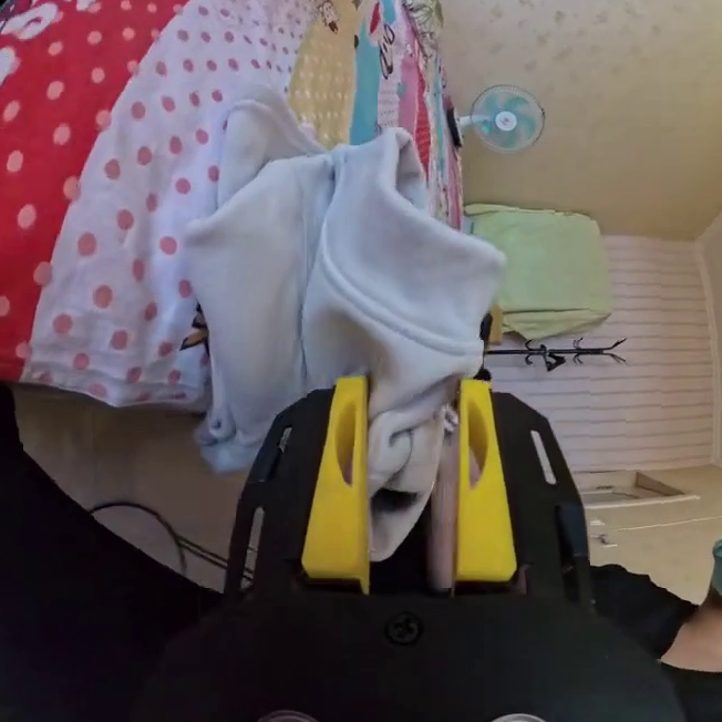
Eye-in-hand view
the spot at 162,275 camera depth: 12 centimeters
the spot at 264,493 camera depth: 8 centimeters
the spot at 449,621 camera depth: 4 centimeters
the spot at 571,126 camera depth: 115 centimeters
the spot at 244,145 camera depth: 15 centimeters
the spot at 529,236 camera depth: 185 centimeters
